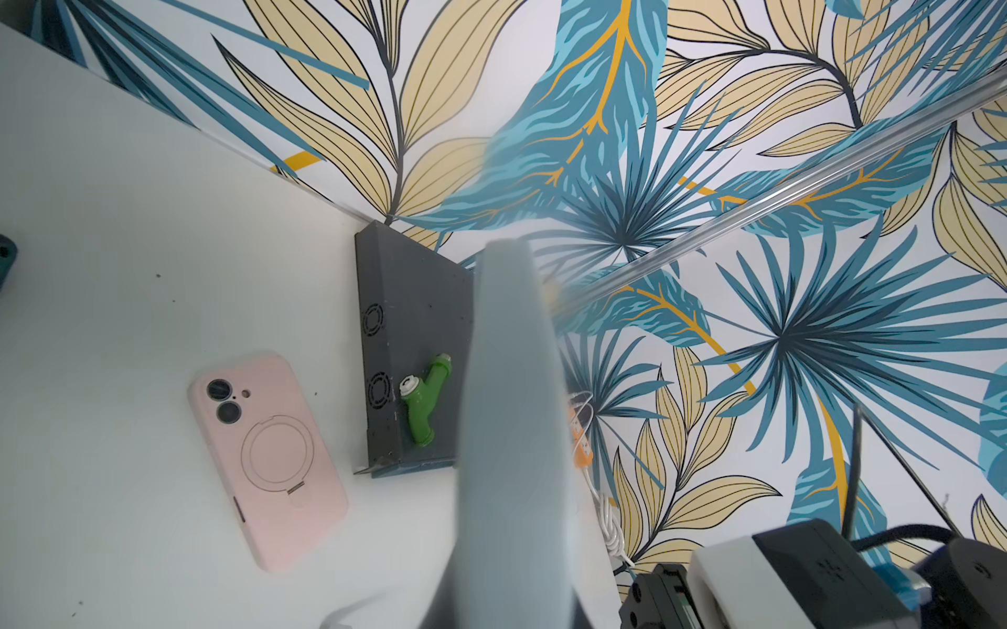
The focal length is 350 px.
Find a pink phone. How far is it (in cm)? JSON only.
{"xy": [249, 407], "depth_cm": 28.4}
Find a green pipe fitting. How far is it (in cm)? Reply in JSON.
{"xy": [421, 391], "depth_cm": 36.8}
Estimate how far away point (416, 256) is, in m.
0.496
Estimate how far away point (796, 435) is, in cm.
64.0
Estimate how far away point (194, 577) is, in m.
0.227
